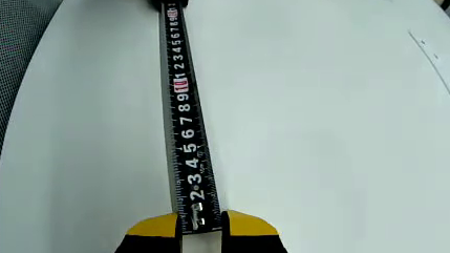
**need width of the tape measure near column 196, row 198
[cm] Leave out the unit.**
2.4

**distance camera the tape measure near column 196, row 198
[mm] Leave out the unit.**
118

